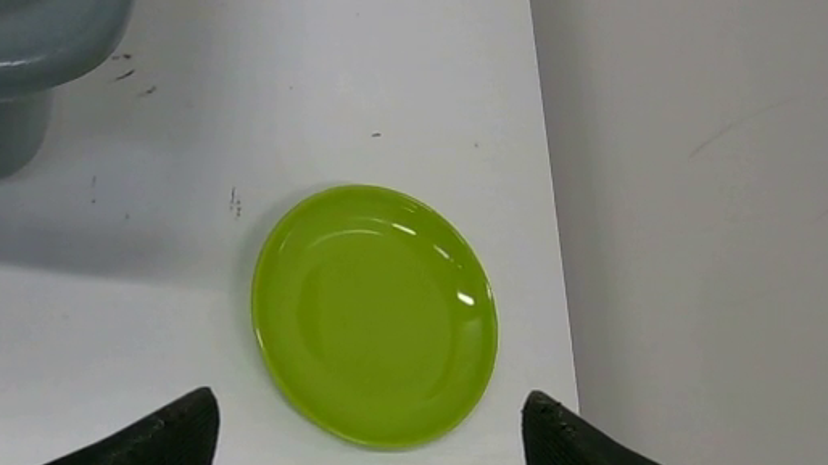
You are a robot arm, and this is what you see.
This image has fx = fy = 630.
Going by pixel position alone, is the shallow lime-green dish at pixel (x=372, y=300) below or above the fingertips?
In the photo, the shallow lime-green dish at pixel (x=372, y=300) is above the fingertips.
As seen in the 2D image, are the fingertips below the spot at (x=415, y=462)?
No.
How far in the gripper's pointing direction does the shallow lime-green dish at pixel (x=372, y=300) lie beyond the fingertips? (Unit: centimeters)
The fingertips would come level with the shallow lime-green dish at pixel (x=372, y=300) after a forward move of 16.2 cm.
